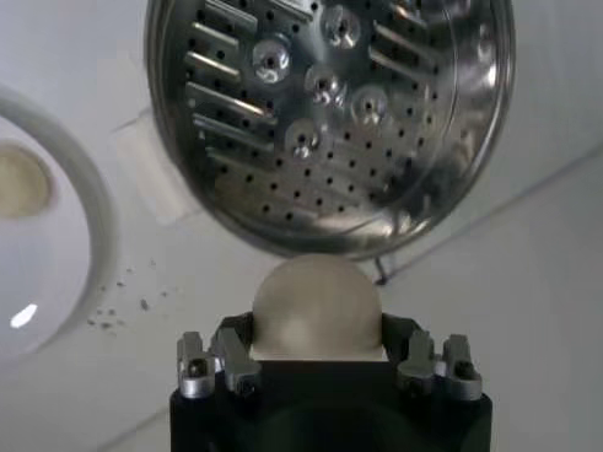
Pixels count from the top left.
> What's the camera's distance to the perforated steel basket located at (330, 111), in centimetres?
37.6 cm or so.
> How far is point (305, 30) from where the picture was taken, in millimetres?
354 mm, roughly.
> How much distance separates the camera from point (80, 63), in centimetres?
Estimated at 43.6 cm.
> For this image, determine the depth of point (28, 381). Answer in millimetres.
Approximately 525 mm.
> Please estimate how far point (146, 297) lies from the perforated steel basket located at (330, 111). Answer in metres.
Roughly 0.347 m in a straight line.
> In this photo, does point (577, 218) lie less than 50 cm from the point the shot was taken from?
no
